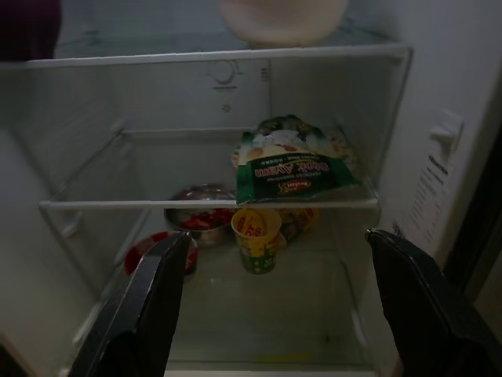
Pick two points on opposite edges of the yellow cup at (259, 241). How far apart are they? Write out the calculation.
Actual size ≈ 7.1 cm
Opposite edges: (237, 240), (278, 242)
Apparent size = √((278 − 237)² + (242 − 240)²) = 41 px
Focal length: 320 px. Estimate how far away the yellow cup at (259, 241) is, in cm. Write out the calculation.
Distance = focal length × actual size / apparent size = 320 × 7.1 / 41 = 55.4 cm
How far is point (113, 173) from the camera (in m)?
0.596
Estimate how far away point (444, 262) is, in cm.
27.3
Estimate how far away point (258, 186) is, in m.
0.409
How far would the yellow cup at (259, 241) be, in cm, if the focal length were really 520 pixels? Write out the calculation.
Distance = focal length × actual size / apparent size = 520 × 7.1 / 41 = 90.0 cm
